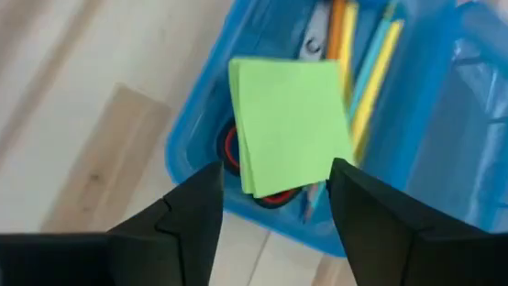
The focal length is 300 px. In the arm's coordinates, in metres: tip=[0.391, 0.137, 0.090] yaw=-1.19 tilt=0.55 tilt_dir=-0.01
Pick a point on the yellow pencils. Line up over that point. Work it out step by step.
Yellow pencils: at (380, 69)
Going straight down, the gripper lands at: (246, 171)
Gap right in the picture ≈ 0.107 m
Gap up in the picture ≈ 0.074 m
Picture right, in the arm's axes = (cos(yaw), sin(yaw)) = (cos(-1.19), sin(-1.19)) = (0.372, -0.928)
Picture up, in the arm's axes = (-sin(yaw), cos(yaw)) = (0.928, 0.372)
Move = gap right · picture right + gap up · picture up = 0.107 · (0.372, -0.928) + 0.074 · (0.928, 0.372) = (0.108, -0.072) m
New position = tip + move = (0.391, 0.137) + (0.108, -0.072) = (0.499, 0.065) m
Distance to move = √(0.108² + (-0.072)²) = 0.130 m
Lined up to begin with (within 0.02 m)? 0.130 ≥ 0.02, so no
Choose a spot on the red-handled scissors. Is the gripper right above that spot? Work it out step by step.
Red-handled scissors: at (227, 146)
Going straight down, the gripper lands at: (246, 171)
Gap right in the picture ≈ -0.006 m
Gap up in the picture ≈ 0.014 m
Picture right, in the arm's axes = (cos(yaw), sin(yaw)) = (cos(-1.19), sin(-1.19)) = (0.372, -0.928)
Picture up, in the arm's axes = (-sin(yaw), cos(yaw)) = (0.928, 0.372)
Move = gap right · picture right + gap up · picture up = -0.006 · (0.372, -0.928) + 0.014 · (0.928, 0.372) = (0.011, 0.011) m
New position = tip + move = (0.391, 0.137) + (0.011, 0.011) = (0.402, 0.148) m
Distance to move = √(0.011² + 0.011²) = 0.016 m
Lined up (within 0.02 m)? 0.016 < 0.02, so yes
